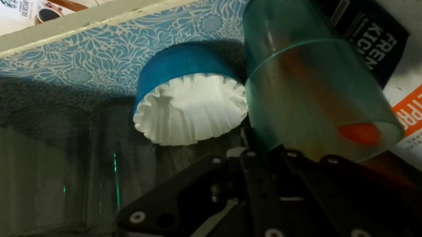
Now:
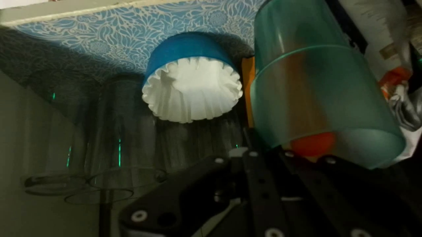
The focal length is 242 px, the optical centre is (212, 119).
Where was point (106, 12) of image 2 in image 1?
[76, 36]
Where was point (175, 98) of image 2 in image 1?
[175, 118]
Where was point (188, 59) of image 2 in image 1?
[181, 78]
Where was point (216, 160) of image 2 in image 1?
on the gripper
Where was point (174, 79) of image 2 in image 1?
[171, 97]
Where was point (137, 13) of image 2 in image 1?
[114, 31]
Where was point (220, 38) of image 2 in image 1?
[216, 44]
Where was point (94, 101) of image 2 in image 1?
[86, 133]
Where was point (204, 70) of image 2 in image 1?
[203, 87]
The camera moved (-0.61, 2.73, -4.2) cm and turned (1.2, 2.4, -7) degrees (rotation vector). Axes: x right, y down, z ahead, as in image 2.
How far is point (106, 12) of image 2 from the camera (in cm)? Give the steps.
Match in image 1: (76, 36)
Lens distortion: small
Without the rotation = (76, 36) rotated by (-1.2, -2.4, 7) degrees = (75, 23)
Shift in x = 75 - 106 = -31 px
Pixels from centre = 75 - 212 = -137 px
Depth = (focal length * move right - pixels from centre * move ahead) / shift = (242 * (-0.61) - (-137) * (-4.2)) / (-31) = (-147.62 - 575.4) / (-31) = -723.02 / (-31) = 23.3 cm
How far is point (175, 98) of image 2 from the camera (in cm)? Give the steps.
Match in image 1: (175, 118)
Lens distortion: small
Without the rotation = (175, 118) rotated by (-1.2, -2.4, 7) degrees = (165, 118)
Shift in y = 118 - 98 = 20 px
Pixels from centre = 118 - 119 = -1 px
Depth = (focal length * move down - pixels from centre * move ahead) / shift = (242 * 2.73 - (-1) * (-4.2)) / 20 = (660.66 - 4.2) / 20 = 656.46 / 20 = 32.8 cm
